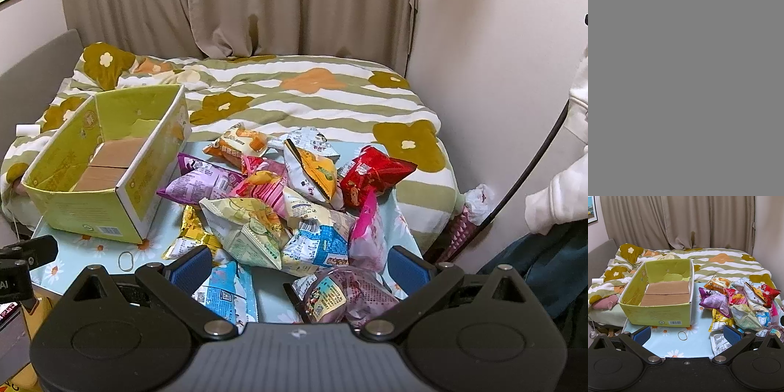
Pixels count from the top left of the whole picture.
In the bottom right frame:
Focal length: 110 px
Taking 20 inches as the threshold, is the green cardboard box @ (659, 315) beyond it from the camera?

no

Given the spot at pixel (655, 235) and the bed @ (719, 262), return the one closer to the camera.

the bed @ (719, 262)

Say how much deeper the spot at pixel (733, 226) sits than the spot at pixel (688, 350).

36.8 inches

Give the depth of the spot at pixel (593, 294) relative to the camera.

28.9 inches

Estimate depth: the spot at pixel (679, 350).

13.0 inches

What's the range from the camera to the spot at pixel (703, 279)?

35.9 inches

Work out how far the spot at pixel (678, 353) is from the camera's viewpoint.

12.7 inches

